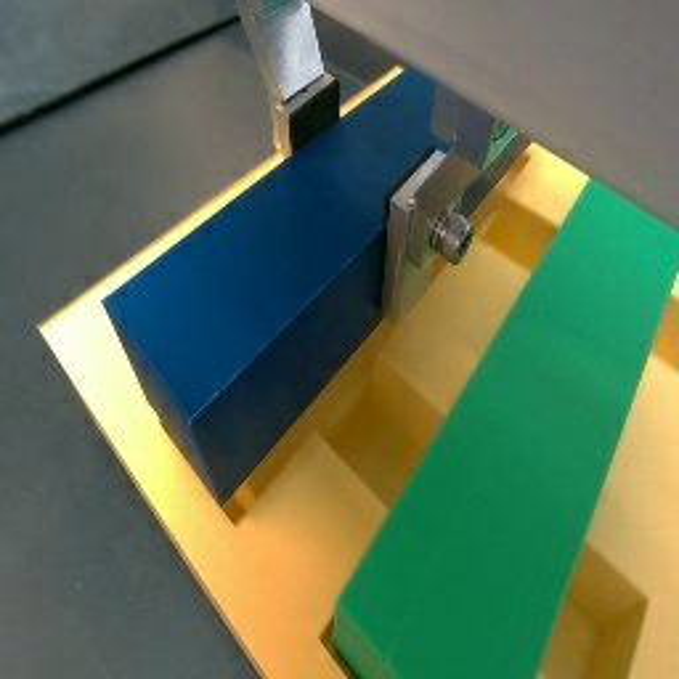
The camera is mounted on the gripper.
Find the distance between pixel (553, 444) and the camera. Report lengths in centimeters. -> About 10.4 cm.
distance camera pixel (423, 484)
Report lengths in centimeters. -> The camera is 9.8 cm from pixel (423, 484).
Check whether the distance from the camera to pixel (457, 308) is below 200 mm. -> Yes.
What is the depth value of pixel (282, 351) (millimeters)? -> The depth is 102 mm.
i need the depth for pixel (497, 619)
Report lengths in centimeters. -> It's 8.3 cm away.
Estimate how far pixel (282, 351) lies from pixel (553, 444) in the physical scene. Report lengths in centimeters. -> About 7.0 cm.
